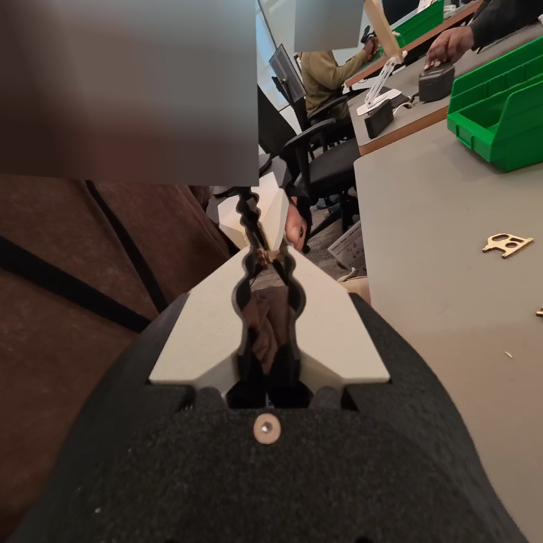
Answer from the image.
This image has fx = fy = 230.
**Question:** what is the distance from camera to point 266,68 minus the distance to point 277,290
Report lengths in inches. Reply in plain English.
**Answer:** By about 147 inches.

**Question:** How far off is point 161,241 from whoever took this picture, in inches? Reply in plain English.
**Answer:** Close to 9 inches.

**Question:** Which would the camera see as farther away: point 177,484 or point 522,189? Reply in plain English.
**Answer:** My answer is point 522,189.

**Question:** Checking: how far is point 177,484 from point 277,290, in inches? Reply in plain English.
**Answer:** They're about 15 inches apart.

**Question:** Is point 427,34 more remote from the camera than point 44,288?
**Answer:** Yes.

